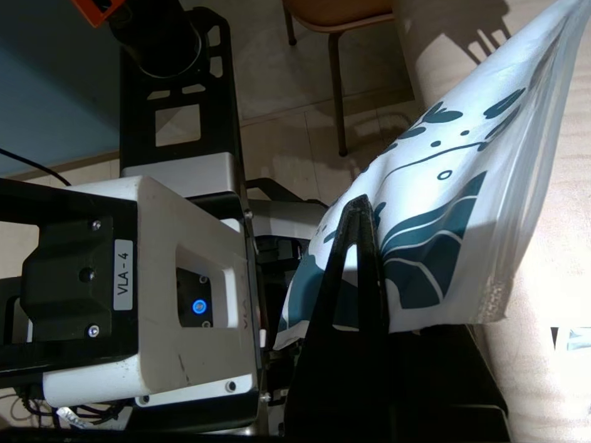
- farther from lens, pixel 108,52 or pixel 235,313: Pixel 108,52
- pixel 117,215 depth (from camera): 251mm
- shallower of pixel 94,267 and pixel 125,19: Pixel 94,267
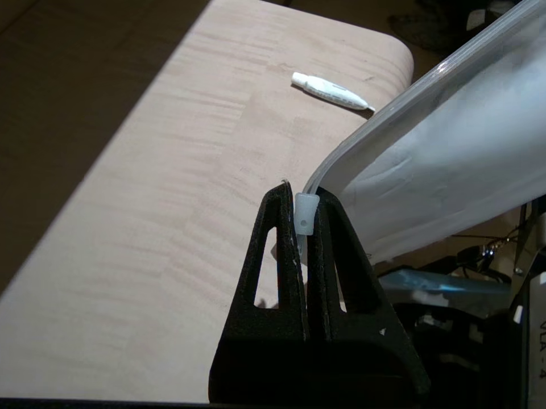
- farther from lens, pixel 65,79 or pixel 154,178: Pixel 65,79
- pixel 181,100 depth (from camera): 300mm
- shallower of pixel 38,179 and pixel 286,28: Pixel 38,179
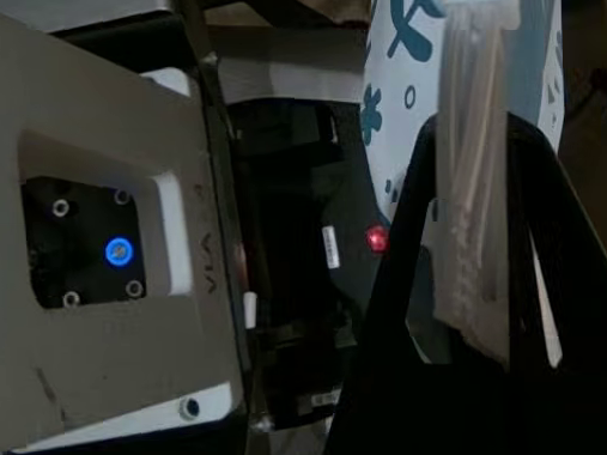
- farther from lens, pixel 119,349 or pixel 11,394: Pixel 119,349
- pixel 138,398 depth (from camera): 331mm
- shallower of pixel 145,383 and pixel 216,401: Pixel 145,383
